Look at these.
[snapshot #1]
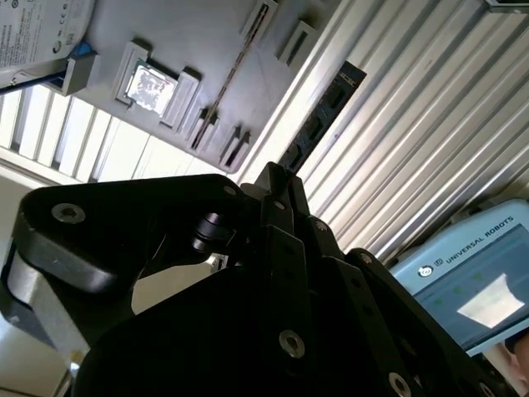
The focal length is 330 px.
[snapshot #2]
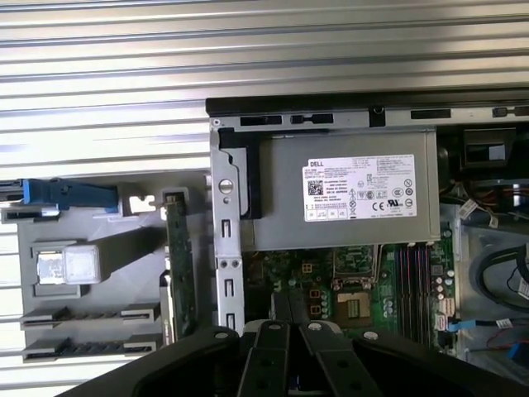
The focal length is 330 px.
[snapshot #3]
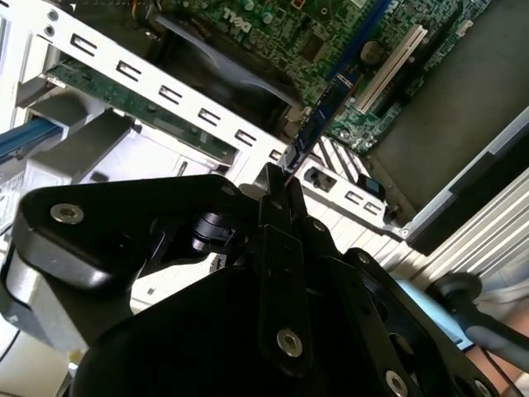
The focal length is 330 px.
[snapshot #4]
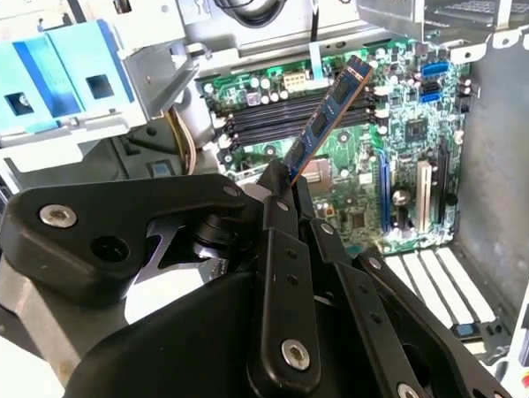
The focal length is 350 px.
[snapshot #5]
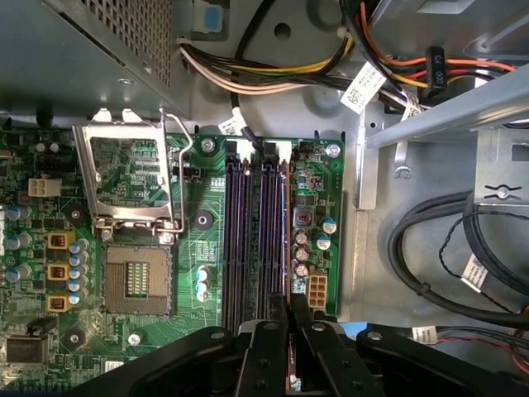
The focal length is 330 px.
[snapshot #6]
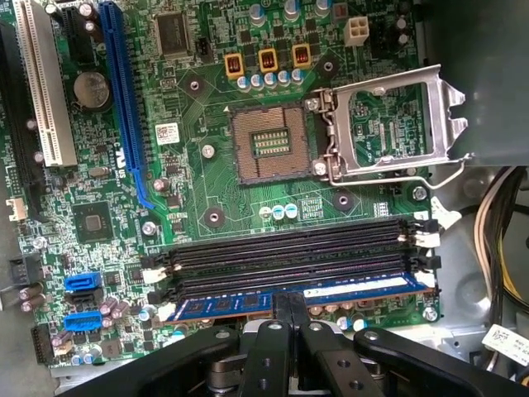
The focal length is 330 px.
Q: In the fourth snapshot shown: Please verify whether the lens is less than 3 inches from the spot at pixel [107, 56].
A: Nope.
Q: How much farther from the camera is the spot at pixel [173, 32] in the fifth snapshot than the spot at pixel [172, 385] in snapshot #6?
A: 2.7 inches.
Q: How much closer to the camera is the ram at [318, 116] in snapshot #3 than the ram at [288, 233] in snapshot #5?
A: 1.1 inches.
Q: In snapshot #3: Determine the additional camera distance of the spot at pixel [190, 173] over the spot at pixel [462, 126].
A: Around 4.7 inches.
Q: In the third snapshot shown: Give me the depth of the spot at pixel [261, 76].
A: Around 7.1 inches.
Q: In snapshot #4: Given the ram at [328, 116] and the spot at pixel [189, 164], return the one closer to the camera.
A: The ram at [328, 116].
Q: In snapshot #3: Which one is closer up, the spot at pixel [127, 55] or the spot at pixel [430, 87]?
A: The spot at pixel [127, 55].
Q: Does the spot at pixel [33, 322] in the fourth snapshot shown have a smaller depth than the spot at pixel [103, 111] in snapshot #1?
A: Yep.
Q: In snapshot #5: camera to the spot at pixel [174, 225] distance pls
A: Around 7.4 inches.
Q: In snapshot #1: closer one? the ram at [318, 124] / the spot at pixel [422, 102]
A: The ram at [318, 124].
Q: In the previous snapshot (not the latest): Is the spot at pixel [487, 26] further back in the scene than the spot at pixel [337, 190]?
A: Nope.
